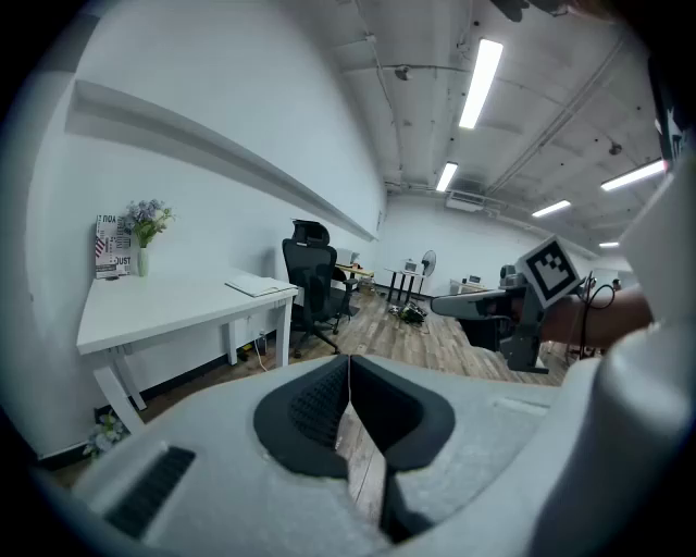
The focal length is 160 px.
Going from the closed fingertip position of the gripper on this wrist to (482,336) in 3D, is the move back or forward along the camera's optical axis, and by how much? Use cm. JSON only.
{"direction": "forward", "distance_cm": 7.9}

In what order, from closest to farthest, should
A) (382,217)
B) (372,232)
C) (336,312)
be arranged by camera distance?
(336,312)
(372,232)
(382,217)

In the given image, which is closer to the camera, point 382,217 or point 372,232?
point 372,232

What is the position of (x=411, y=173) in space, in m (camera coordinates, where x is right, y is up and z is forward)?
(1.636, 2.678, 3.725)

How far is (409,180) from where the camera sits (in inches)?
159.94

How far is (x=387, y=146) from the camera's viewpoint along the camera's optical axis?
109.19 inches

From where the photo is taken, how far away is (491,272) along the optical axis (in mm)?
4071

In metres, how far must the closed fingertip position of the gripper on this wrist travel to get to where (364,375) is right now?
0.023

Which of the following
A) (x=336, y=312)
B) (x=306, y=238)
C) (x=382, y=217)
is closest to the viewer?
(x=306, y=238)

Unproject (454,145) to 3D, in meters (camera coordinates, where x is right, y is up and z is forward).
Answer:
(2.016, 2.514, 2.326)

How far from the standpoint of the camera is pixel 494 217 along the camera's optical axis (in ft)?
12.889

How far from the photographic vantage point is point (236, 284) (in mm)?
646

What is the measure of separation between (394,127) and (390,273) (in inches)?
146.31

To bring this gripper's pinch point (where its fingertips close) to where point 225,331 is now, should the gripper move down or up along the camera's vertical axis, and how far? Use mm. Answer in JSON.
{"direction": "down", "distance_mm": 357}

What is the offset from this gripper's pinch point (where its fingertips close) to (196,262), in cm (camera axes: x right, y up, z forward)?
(-89.8, 13.1, 64.3)

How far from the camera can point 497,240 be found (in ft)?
13.051

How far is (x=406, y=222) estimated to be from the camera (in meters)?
4.797

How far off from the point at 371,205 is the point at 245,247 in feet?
9.649

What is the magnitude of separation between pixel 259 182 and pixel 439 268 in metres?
4.893

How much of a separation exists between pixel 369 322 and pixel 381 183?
3.498 m

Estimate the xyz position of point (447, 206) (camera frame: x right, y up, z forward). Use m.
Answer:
(2.941, 2.087, 4.253)

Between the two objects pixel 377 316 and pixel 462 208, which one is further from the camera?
pixel 462 208

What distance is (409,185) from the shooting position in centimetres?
418.6

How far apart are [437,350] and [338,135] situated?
290.4cm

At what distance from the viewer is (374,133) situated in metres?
2.465

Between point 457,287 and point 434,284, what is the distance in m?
0.671

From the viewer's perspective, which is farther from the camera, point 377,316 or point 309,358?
point 377,316
